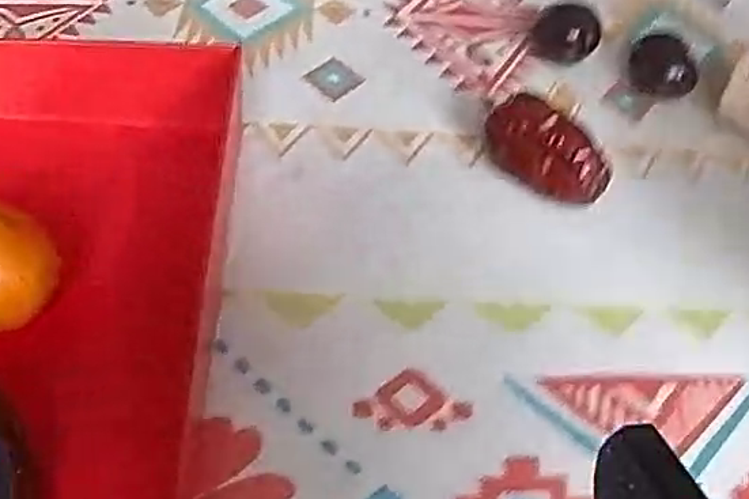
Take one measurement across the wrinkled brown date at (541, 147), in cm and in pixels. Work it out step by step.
Real span ≈ 4.5 cm
Endpoints: (491, 113), (604, 189)
Span in pixels = √((604 − 491)² + (189 − 113)²) = 136 px
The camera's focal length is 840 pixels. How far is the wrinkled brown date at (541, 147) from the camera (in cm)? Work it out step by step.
Depth = focal length × real span ÷ span in pixels = 840 × 4.5 ÷ 136 = 27.8 cm
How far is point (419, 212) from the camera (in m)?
0.263
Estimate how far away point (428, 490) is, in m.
0.200
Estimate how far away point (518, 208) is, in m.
0.266
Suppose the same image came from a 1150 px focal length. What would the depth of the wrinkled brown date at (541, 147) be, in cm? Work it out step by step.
Depth = focal length × real span ÷ span in pixels = 1150 × 4.5 ÷ 136 = 38.1 cm
